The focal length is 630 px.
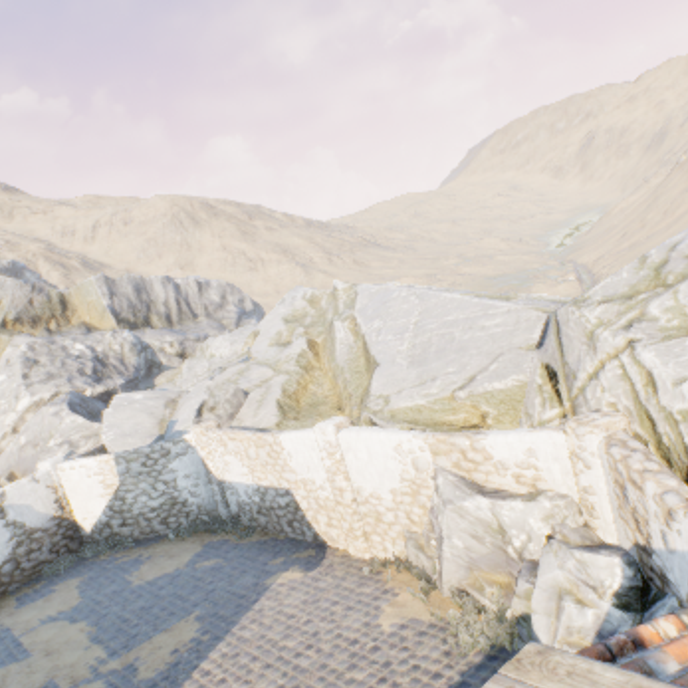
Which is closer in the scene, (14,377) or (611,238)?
(14,377)

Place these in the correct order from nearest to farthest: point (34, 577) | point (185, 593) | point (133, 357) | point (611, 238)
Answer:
point (185, 593)
point (34, 577)
point (133, 357)
point (611, 238)

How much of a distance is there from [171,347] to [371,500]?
27094 mm

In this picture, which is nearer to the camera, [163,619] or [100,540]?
[163,619]

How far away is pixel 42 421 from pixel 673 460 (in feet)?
84.0

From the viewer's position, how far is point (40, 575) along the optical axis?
767 inches

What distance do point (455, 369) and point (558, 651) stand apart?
1389 centimetres

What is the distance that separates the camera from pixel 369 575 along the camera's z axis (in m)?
13.2

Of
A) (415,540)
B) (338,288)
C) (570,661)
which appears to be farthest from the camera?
(338,288)

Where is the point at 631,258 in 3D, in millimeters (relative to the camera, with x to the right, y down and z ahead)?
(27334, -7739, 61150)

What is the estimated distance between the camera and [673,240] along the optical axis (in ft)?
40.8

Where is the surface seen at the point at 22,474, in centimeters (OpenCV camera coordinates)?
(-1353, 564, 2640)

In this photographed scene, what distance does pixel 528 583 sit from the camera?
9.00m

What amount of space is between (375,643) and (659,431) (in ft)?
19.2

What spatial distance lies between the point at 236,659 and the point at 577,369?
8207mm

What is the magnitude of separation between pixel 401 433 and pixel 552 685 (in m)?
10.4

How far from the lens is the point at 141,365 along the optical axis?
37126 mm

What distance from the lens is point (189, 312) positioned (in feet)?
149

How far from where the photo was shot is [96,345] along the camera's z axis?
114 feet

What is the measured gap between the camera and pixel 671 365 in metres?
9.20

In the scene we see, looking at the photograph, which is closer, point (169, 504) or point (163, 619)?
point (163, 619)

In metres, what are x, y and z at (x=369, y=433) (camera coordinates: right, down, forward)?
(0.55, 1.93, 13.15)

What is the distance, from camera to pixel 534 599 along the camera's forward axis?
8709mm
